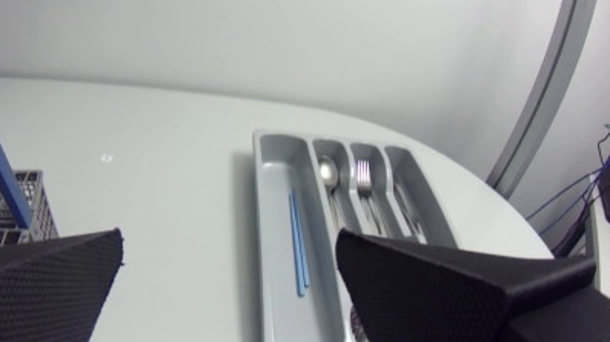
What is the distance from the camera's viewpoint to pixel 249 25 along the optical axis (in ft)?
2.158

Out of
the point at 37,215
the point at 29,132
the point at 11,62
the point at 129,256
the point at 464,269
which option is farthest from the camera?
the point at 11,62

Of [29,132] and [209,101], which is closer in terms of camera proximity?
[29,132]

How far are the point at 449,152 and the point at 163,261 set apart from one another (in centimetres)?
81.2

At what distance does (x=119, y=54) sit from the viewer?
648mm

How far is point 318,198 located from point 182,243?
18.6 centimetres

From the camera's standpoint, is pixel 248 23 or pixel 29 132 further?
pixel 248 23

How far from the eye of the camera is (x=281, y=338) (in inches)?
13.55

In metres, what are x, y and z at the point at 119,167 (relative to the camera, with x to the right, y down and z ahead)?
(-0.284, -0.002, 0.484)

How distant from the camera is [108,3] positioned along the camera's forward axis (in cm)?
57.4

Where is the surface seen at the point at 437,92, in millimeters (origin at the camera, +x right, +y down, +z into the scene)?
(334, -185, 812)

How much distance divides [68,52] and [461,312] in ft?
2.763

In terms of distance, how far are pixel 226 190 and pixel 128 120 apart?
25.9cm

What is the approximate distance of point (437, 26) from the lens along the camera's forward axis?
0.703m

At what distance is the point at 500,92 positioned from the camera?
82.6cm

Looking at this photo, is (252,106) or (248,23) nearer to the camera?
(248,23)

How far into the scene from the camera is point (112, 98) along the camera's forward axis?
63.3cm

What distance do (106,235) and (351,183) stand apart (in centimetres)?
46.7

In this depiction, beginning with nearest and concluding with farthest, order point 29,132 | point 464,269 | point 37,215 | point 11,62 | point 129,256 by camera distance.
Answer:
point 464,269 < point 37,215 < point 129,256 < point 29,132 < point 11,62

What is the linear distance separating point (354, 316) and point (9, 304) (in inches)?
14.23

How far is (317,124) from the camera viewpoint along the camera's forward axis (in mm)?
719

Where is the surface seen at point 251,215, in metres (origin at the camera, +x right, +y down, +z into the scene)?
(-0.074, 0.062, 0.480)

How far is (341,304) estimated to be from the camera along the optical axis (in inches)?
13.84
